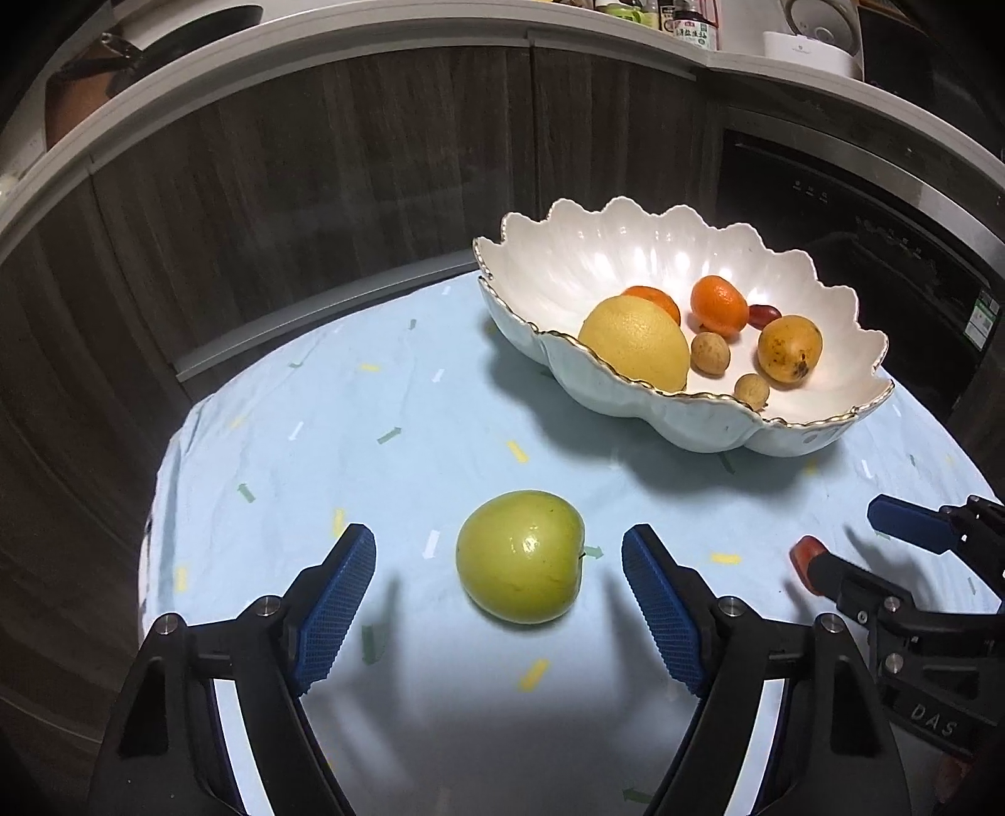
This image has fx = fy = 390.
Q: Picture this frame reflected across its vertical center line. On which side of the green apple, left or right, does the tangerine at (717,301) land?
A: left
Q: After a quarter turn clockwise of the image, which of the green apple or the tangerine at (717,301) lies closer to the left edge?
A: the green apple
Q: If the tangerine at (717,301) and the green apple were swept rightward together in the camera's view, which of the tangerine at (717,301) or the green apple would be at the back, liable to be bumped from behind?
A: the green apple
